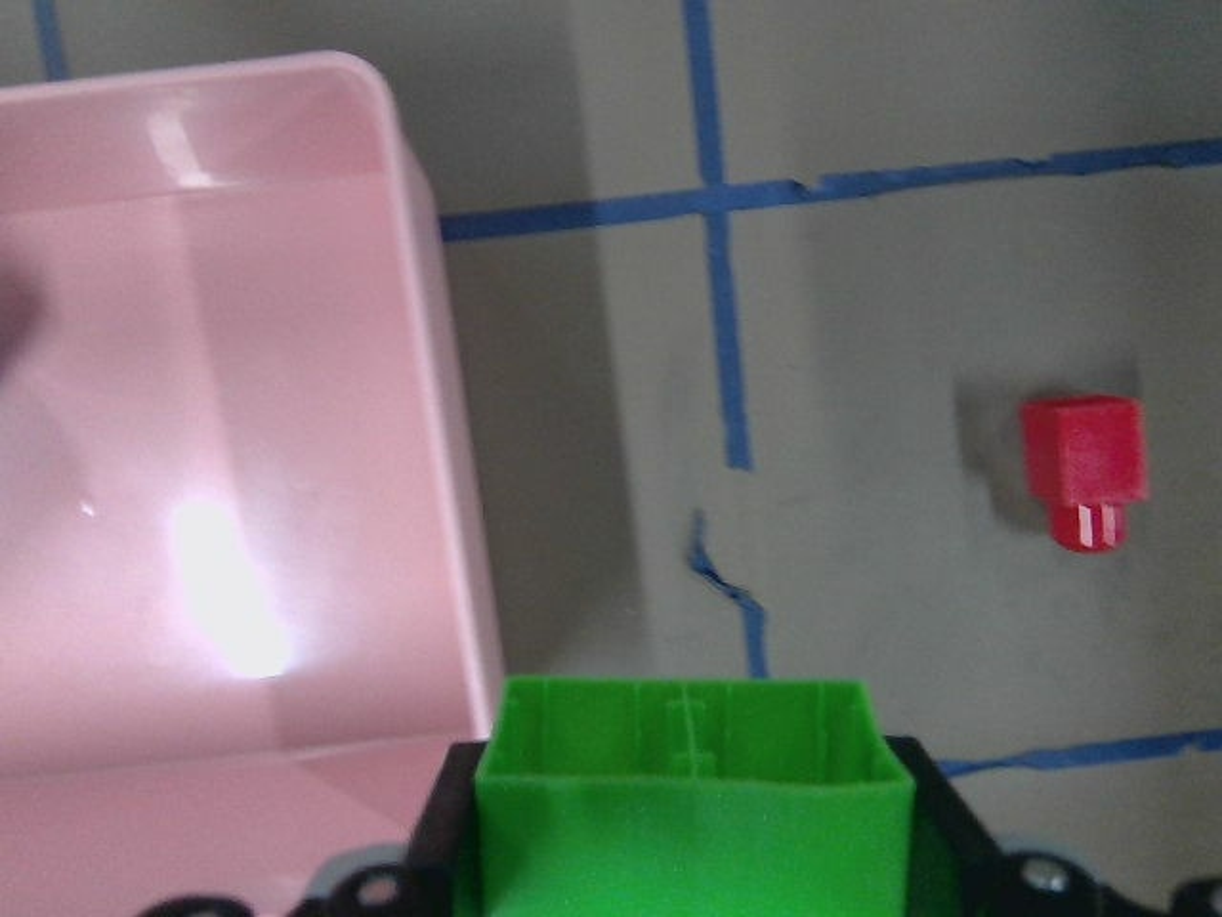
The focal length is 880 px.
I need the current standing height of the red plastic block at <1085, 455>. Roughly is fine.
As it sits, the red plastic block at <1085, 455> is 33mm tall.
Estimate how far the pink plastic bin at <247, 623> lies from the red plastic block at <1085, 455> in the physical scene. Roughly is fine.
The direct distance between the red plastic block at <1085, 455> and the pink plastic bin at <247, 623> works out to 331mm.
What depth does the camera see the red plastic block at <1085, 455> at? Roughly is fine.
Seen from the camera, the red plastic block at <1085, 455> lies at a depth of 325mm.
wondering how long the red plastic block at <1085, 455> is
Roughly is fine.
A ruler laid along the red plastic block at <1085, 455> would read about 59mm.
